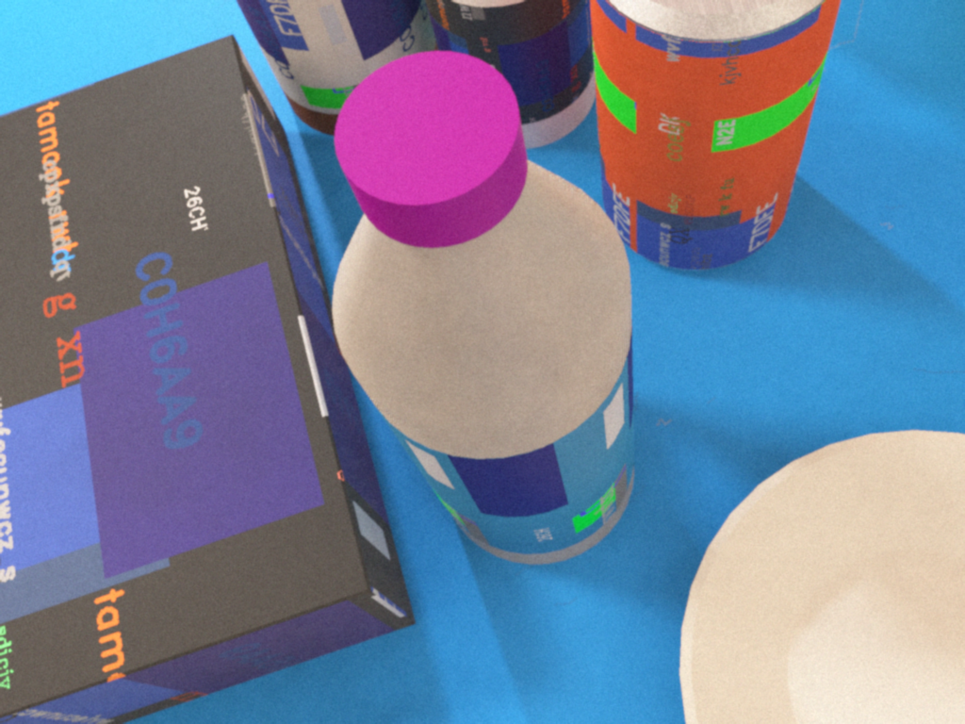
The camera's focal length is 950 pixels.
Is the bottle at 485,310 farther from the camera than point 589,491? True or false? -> false
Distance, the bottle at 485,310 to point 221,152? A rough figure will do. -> I get 18 cm.
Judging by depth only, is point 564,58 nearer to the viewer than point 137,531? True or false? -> false
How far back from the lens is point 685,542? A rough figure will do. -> Estimated at 30 cm.
